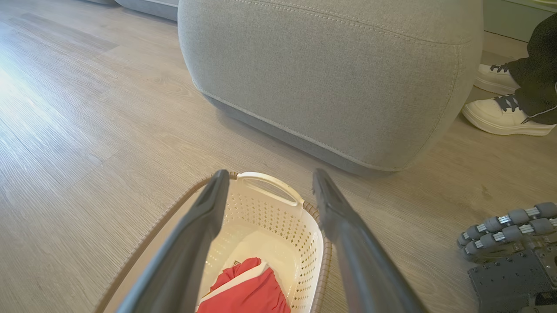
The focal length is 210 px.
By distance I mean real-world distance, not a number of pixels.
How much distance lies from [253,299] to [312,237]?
12.9cm

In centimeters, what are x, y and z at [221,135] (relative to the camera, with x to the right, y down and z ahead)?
(-15.7, -4.2, 60.3)

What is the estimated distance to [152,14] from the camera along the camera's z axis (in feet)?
3.835

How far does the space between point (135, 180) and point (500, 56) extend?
1.550 metres

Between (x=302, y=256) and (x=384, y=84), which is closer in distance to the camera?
(x=384, y=84)

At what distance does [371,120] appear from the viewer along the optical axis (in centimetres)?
33.2

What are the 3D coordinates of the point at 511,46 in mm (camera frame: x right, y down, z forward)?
(1201, -537, 1022)

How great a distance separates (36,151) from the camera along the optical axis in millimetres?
565

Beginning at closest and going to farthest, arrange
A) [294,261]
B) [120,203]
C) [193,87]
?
[294,261]
[120,203]
[193,87]

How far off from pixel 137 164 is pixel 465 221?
784 millimetres

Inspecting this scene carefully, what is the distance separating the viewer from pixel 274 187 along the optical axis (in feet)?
1.117

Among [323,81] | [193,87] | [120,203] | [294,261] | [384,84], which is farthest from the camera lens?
[193,87]

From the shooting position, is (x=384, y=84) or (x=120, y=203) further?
(x=120, y=203)

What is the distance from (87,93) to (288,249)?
0.856m

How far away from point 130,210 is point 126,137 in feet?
0.785

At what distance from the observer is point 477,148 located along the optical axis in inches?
23.52

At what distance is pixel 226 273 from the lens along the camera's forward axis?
0.362 m

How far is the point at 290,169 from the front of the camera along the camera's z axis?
53.2 cm

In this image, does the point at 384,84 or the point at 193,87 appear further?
the point at 193,87

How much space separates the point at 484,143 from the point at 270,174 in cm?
64.0

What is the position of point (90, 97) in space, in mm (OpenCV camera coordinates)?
(-639, -184, 715)

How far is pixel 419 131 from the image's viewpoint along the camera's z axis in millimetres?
319

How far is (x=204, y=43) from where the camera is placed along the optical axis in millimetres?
427
